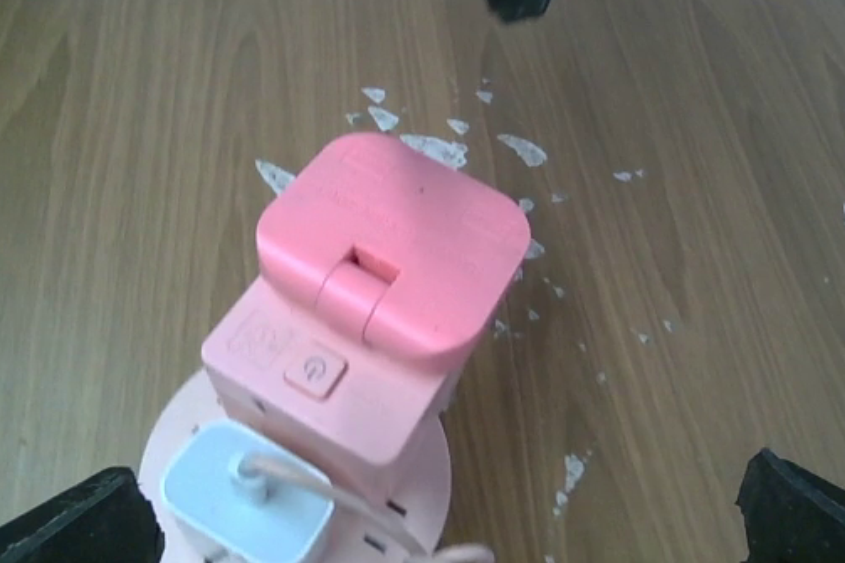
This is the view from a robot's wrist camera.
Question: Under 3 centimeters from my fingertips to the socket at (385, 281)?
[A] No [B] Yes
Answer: A

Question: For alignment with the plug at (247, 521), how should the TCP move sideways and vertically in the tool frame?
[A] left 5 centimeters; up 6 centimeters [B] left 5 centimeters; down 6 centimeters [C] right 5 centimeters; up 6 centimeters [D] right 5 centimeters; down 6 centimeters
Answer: B

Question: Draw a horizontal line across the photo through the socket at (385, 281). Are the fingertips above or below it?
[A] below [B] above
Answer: A

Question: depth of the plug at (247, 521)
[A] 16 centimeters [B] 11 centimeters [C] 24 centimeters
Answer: A

